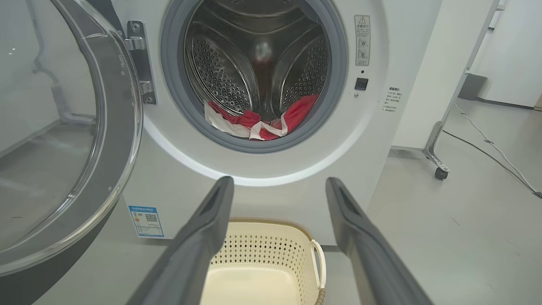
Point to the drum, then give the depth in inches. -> 260,50, 27.6in
